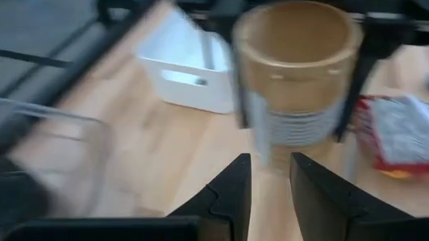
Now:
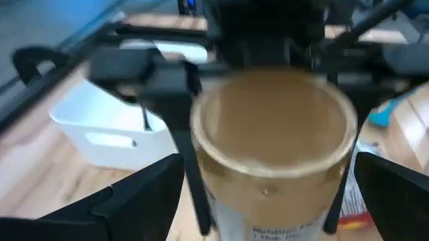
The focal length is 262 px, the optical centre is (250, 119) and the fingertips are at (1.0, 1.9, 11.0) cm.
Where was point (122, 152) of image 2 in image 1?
[191, 90]
